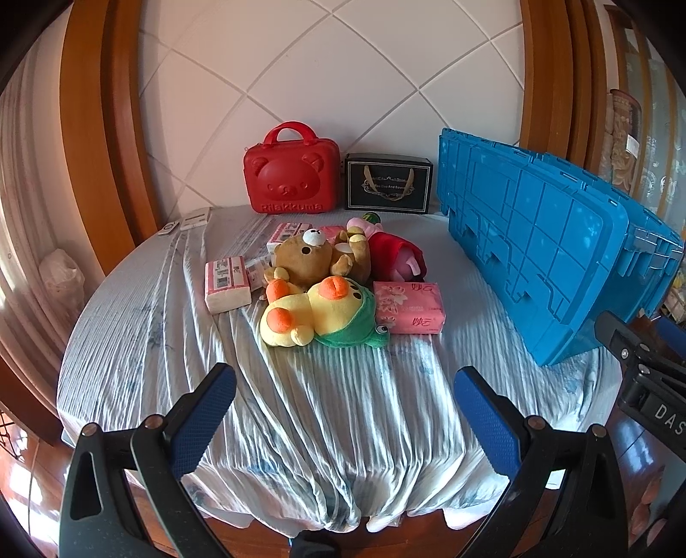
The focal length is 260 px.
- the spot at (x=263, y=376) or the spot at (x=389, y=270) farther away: The spot at (x=389, y=270)
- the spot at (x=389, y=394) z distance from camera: 33.4 cm
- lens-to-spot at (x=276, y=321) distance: 33.3 cm
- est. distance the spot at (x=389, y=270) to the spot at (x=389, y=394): 22.8 cm
